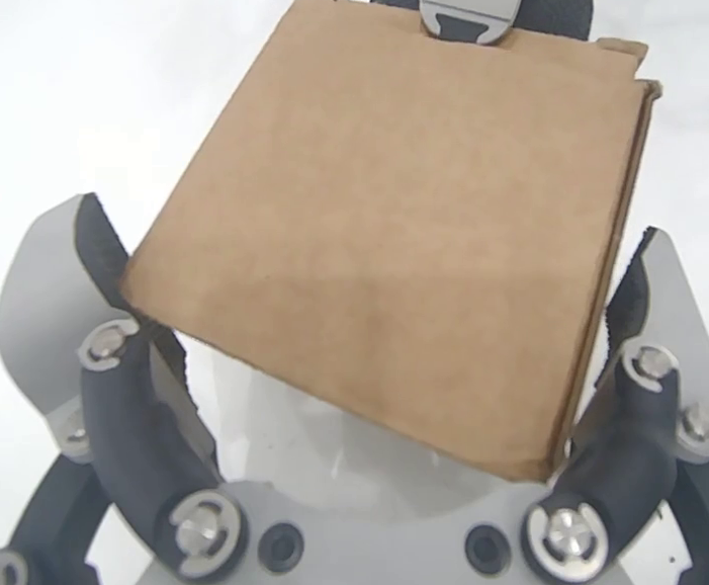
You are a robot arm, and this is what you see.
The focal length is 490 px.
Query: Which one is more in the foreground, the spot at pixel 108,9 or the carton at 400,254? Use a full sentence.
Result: Of the two, the spot at pixel 108,9 and the carton at 400,254, the one nearest the camera is the carton at 400,254.
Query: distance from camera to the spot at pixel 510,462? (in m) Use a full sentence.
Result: The spot at pixel 510,462 has a depth from the camera of 0.078 metres.
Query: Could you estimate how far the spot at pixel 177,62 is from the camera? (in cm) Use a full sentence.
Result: From where the picture was taken, the spot at pixel 177,62 is about 20.7 centimetres away.
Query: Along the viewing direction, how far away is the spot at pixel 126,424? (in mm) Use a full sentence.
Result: The camera is separated from the spot at pixel 126,424 by 75 millimetres.
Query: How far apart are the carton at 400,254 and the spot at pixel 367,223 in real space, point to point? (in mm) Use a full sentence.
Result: The real-world distance between the carton at 400,254 and the spot at pixel 367,223 is approximately 9 millimetres.
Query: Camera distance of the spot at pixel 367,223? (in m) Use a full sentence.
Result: The spot at pixel 367,223 lies at roughly 0.089 metres from the camera.
